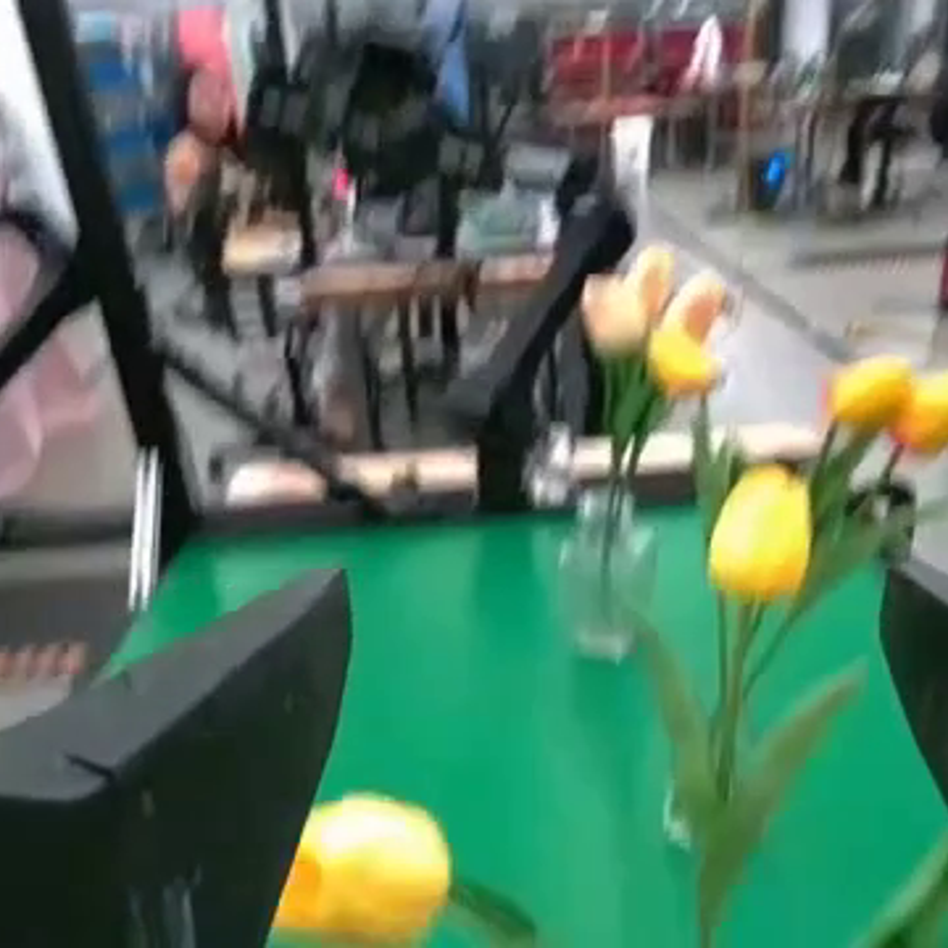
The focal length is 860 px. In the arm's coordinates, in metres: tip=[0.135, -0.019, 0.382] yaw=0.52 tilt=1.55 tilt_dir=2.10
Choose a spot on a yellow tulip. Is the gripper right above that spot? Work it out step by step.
Yellow tulip: at (762, 527)
Where the gripper would land: below the picture
Gap right in the picture: about 0.062 m
Gap up in the picture: about 0.167 m
Picture right, in the arm's axes = (cos(yaw), sin(yaw)) = (cos(0.52), sin(0.52)) = (0.868, 0.497)
Picture up, in the arm's axes = (-sin(yaw), cos(yaw)) = (-0.497, 0.868)
Move = gap right * picture right + gap up * picture up = 0.062 * (0.868, 0.497) + 0.167 * (-0.497, 0.868) = (-0.029, 0.176) m
Target = tip + move = (0.135, -0.019) + (-0.029, 0.176) = (0.106, 0.157) m
Length of the move = sqrt((-0.029)^2 + 0.176^2) = 0.178 m
Lined up (within 0.02 m)? 0.178 >= 0.02, so no
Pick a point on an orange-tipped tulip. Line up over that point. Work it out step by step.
Orange-tipped tulip: at (944, 404)
Where the gripper would land: below the picture
Gap right in the picture: about 0.176 m
Gap up in the picture: about 0.284 m
Picture right, in the arm's axes = (cos(yaw), sin(yaw)) = (cos(0.52), sin(0.52)) = (0.868, 0.497)
Picture up, in the arm's axes = (-sin(yaw), cos(yaw)) = (-0.497, 0.868)
Move = gap right * picture right + gap up * picture up = 0.176 * (0.868, 0.497) + 0.284 * (-0.497, 0.868) = (0.012, 0.334) m
Target = tip + move = (0.135, -0.019) + (0.012, 0.334) = (0.147, 0.315) m
Length of the move = sqrt(0.012^2 + 0.334^2) = 0.334 m
Lined up already (within 0.02 m)? 0.334 >= 0.02, so no
